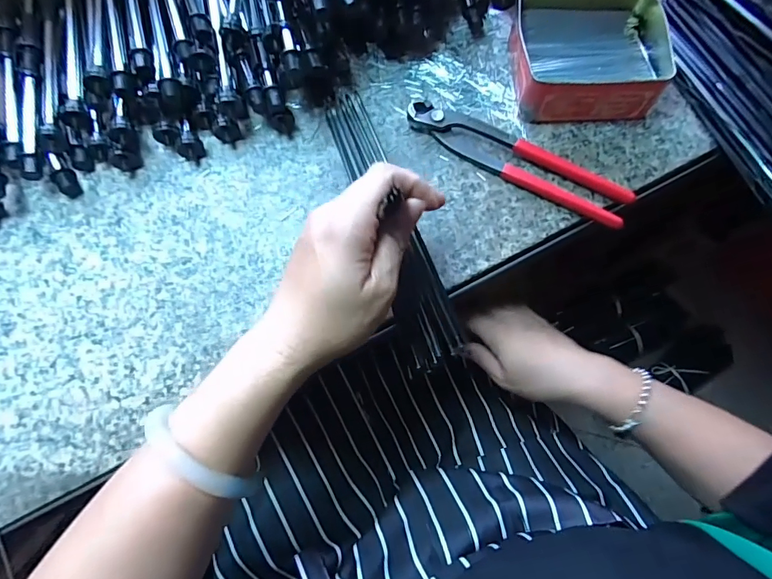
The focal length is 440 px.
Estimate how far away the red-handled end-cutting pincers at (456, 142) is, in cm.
36.8
